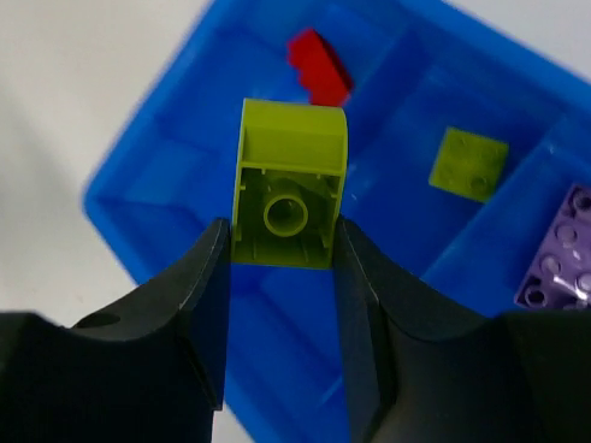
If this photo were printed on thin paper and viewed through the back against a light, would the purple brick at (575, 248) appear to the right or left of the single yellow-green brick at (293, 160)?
left

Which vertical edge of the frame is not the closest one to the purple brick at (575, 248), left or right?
left

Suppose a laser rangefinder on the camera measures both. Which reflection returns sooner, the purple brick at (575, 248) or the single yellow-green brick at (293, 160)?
the single yellow-green brick

